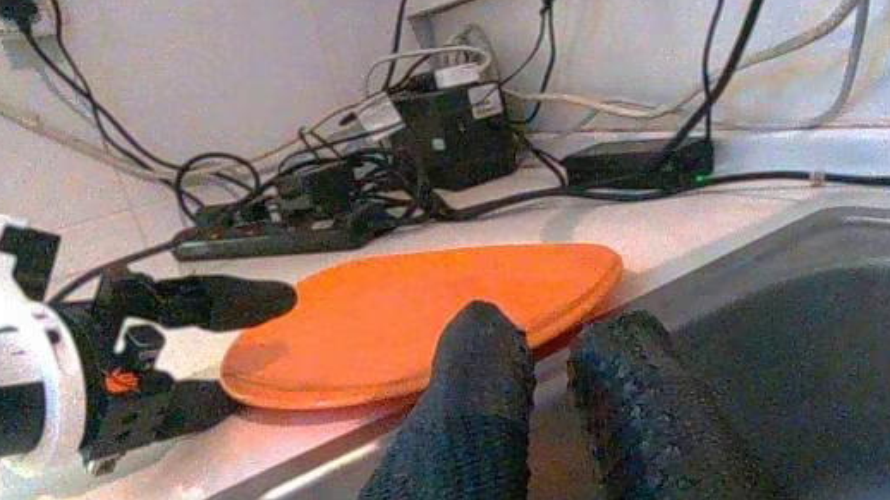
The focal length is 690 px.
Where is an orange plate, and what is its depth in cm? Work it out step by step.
Pixel: (358, 339)
Opposite edges: (227, 355), (613, 286)
Size in pixels = √((613 − 227)² + (355 − 286)²) = 392 px
Actual size ≈ 21.9 cm
Distance from the camera = focal length × actual size ÷ size in pixels = 690 × 21.9 ÷ 392 = 38.5 cm
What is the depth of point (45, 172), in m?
0.726
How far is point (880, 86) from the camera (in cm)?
45.7
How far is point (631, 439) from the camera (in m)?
0.072
